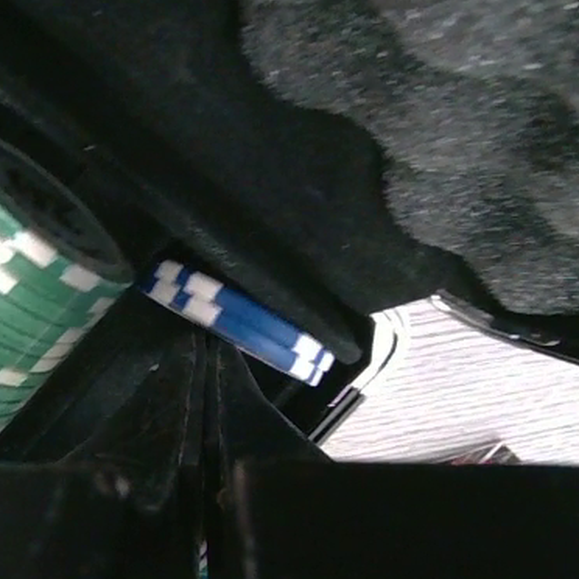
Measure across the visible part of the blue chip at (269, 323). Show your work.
Actual span ~ 3.6 cm
Edge pixels: (159, 264), (333, 358)
Span in the image = sqrt((333 - 159)**2 + (358 - 264)**2) = 198 px
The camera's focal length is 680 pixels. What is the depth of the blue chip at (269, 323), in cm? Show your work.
Distance from the camera = focal length * actual span / span in the image = 680 * 3.6 / 198 = 12.4 cm
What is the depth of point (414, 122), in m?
0.090
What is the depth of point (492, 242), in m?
0.108
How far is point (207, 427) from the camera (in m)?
0.096
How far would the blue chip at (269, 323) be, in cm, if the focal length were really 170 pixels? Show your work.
Distance from the camera = focal length * actual span / span in the image = 170 * 3.6 / 198 = 3.1 cm
